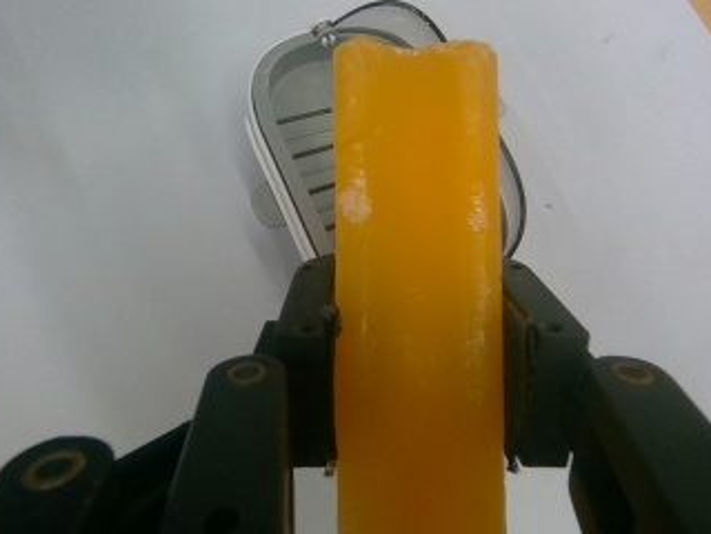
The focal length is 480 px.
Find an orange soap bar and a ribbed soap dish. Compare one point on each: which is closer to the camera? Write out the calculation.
Orange soap bar: at (416, 268), depth ~ 8.2 cm
Ribbed soap dish: at (303, 167), depth ~ 18.4 cm
Depths: 8.2 < 18.4
Closer: orange soap bar
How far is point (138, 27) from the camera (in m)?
0.244
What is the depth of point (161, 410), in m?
0.213
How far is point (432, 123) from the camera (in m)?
0.082
